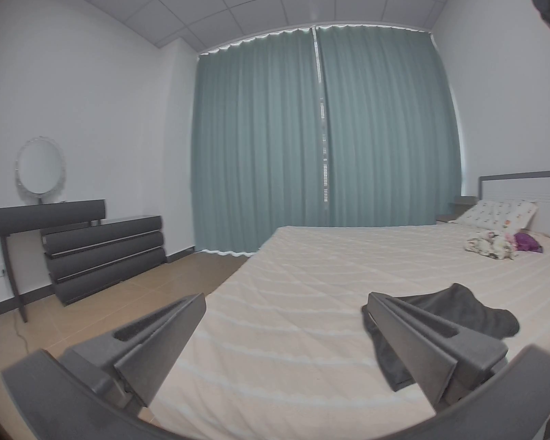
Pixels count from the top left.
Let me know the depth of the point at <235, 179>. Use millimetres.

2026 mm

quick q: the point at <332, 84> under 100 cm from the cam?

No

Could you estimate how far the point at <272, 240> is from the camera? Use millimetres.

1091 mm

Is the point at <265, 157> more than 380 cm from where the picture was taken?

No

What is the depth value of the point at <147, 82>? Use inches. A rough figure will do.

55 in

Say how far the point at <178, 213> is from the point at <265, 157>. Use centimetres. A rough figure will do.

123 cm

